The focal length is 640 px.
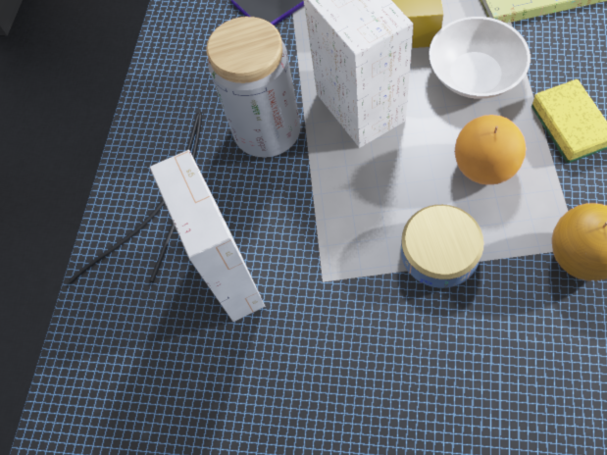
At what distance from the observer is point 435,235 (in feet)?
2.153

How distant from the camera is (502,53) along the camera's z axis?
77.5cm

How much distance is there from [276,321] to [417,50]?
0.387 meters

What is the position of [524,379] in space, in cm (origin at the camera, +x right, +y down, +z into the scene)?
(21.7, 15.0, 62.1)

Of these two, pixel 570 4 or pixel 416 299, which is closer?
pixel 416 299

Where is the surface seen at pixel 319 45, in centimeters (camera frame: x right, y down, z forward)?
(1.7, -19.3, 68.1)

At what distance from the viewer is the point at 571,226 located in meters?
0.615

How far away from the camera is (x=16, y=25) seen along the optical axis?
79.33 inches

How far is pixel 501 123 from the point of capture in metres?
0.666

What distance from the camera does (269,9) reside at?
2.769 feet

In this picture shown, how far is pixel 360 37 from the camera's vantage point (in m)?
0.610

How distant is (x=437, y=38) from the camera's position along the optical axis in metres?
0.765

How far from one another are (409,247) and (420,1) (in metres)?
0.314

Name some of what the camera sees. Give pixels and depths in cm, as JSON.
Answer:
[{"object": "sponge", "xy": [573, 121], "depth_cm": 70.9}, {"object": "box", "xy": [359, 54], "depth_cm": 60.4}, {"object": "bowl", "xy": [480, 57], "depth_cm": 78.4}, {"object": "can", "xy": [441, 245], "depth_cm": 65.1}]

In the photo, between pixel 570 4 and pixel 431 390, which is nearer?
pixel 431 390

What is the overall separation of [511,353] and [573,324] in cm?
7.2

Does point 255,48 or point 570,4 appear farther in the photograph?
point 570,4

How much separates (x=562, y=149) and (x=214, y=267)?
422 millimetres
